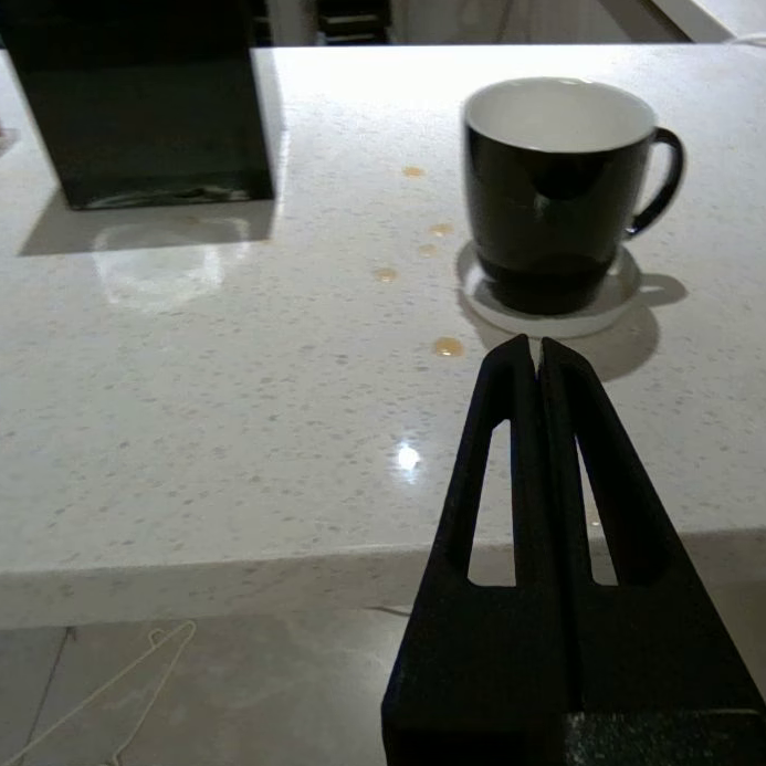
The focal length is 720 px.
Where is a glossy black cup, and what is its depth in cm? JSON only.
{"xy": [538, 160], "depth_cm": 31.4}
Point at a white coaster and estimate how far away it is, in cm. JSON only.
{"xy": [587, 321], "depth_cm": 37.1}
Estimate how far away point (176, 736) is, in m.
1.093
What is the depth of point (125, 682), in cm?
113.3
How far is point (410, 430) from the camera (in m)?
0.326
